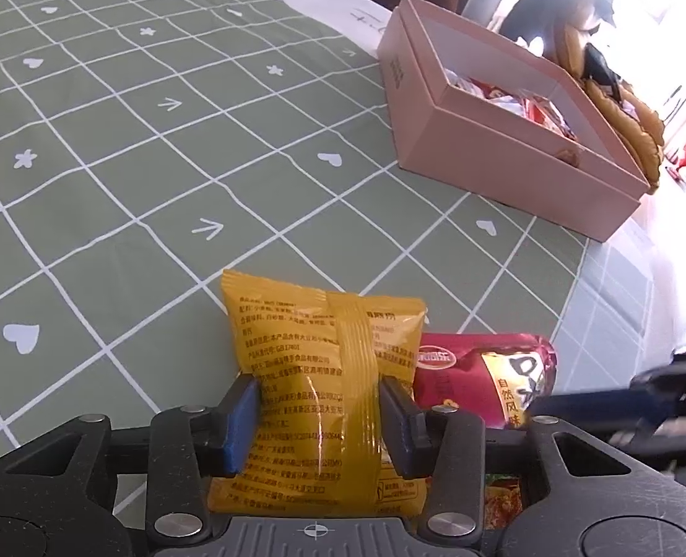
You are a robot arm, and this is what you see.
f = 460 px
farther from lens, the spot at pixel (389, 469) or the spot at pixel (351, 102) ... The spot at pixel (351, 102).
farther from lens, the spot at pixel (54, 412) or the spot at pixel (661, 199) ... The spot at pixel (661, 199).
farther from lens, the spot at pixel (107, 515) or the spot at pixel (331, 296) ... The spot at pixel (331, 296).
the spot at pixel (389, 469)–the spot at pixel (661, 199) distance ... 145.8 inches.
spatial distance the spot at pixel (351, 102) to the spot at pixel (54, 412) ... 11.3 inches.
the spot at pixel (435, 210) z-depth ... 11.2 inches.
